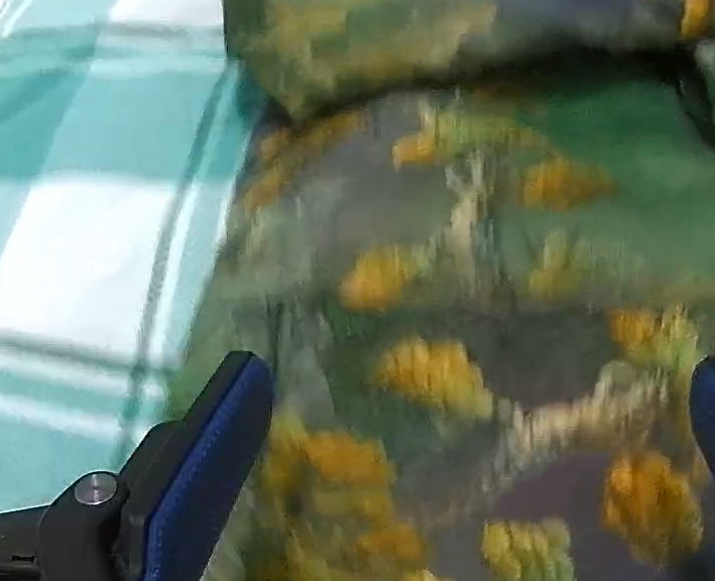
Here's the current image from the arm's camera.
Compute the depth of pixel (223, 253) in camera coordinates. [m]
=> 0.199 meters
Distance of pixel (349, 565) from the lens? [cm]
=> 14.0 centimeters
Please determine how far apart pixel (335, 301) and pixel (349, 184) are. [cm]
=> 4.2 centimeters
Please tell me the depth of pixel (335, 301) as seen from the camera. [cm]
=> 17.4 centimeters
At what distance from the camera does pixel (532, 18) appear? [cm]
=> 21.1 centimeters
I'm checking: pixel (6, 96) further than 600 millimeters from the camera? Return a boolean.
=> False
